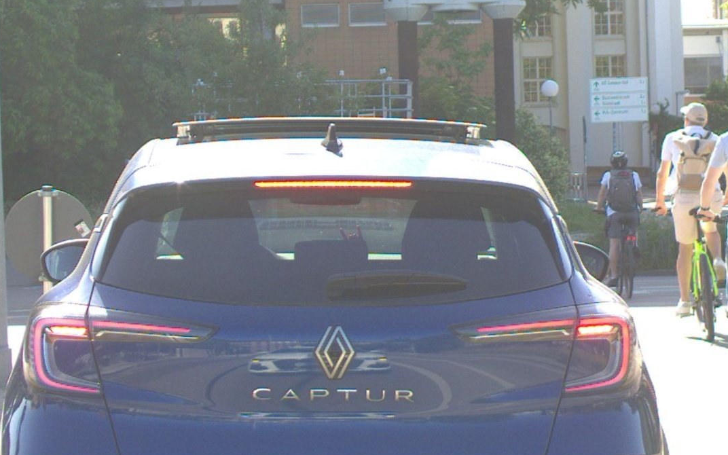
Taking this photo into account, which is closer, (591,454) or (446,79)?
(591,454)

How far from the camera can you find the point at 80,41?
174ft

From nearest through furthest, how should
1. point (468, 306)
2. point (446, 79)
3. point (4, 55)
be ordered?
1. point (468, 306)
2. point (4, 55)
3. point (446, 79)

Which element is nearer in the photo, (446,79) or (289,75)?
(289,75)

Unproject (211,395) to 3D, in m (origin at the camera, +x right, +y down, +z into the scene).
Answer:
(-0.37, 0.41, 5.67)

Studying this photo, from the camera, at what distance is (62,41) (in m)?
52.8

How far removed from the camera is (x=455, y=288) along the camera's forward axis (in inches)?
224

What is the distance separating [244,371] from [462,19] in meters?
62.0

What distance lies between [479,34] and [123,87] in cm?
1530

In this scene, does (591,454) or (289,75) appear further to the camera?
(289,75)

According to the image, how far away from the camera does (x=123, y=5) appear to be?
64.0 m

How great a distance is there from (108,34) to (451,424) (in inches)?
2297

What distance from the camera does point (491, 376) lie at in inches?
223

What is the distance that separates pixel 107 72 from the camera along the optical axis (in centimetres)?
5462

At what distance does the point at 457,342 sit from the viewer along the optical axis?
18.5 feet

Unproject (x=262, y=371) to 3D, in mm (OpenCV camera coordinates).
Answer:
(-246, 347, 5644)

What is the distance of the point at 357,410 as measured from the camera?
5.52 metres

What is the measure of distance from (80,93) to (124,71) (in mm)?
7311

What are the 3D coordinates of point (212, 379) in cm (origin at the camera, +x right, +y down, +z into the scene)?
(-37, 37, 566)

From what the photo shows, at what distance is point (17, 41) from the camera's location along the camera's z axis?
52617 mm

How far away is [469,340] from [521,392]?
0.18 m

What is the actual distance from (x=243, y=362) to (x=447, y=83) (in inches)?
2295

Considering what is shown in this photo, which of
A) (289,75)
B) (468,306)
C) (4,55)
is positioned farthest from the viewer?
(4,55)
